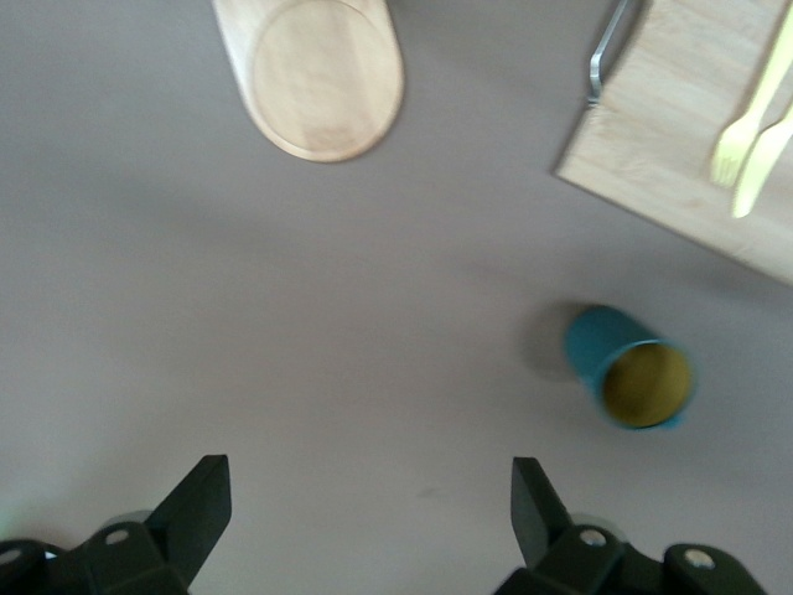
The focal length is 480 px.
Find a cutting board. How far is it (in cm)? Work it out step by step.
Location: (315, 62)
Opposite edges: (237, 80), (403, 80)
Apparent span = 403 − 237 = 166 px
Real span ≈ 14.2 cm
Distance from the camera = focal length × real span / apparent span = 480 × 14.2 / 166 = 41.1 cm
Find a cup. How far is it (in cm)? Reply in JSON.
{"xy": [639, 377], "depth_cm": 44.5}
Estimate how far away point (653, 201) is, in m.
0.424
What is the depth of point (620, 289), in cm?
46.4
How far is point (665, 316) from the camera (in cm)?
47.1
